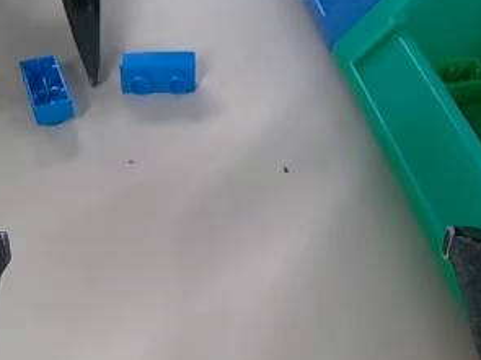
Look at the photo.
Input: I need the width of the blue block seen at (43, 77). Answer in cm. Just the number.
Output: 1.5
